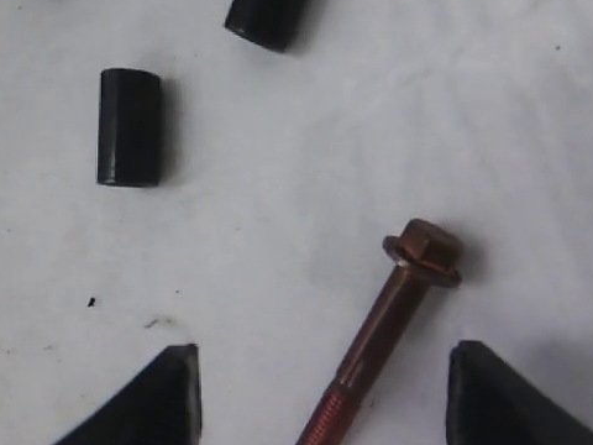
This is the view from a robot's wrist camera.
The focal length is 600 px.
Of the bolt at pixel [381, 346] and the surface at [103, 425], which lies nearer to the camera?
The surface at [103, 425]

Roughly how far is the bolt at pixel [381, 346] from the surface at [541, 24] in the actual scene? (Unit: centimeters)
Around 9.0 cm

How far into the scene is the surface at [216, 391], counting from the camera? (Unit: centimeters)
Around 18.6 cm

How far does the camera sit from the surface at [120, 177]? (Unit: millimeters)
Around 184 mm

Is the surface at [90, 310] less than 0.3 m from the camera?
Yep

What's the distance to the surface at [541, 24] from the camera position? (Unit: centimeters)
Around 14.8 cm

